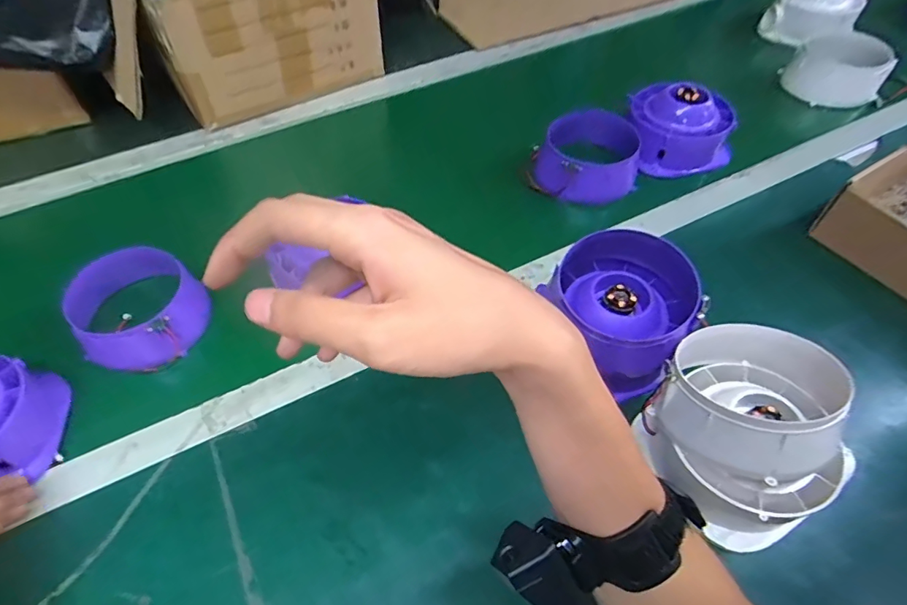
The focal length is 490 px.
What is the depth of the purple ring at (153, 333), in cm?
49.5
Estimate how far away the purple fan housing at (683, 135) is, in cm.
64.8
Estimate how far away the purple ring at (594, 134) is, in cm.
63.1
